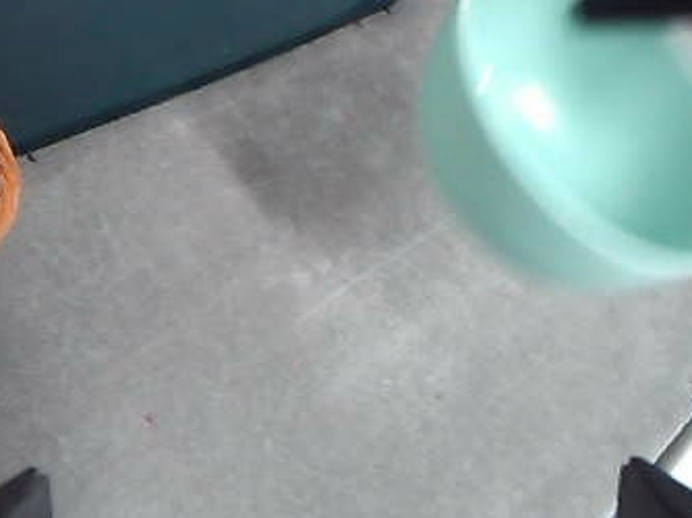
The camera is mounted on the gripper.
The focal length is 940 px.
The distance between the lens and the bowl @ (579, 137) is 36.6 centimeters.
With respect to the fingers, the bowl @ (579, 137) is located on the right.
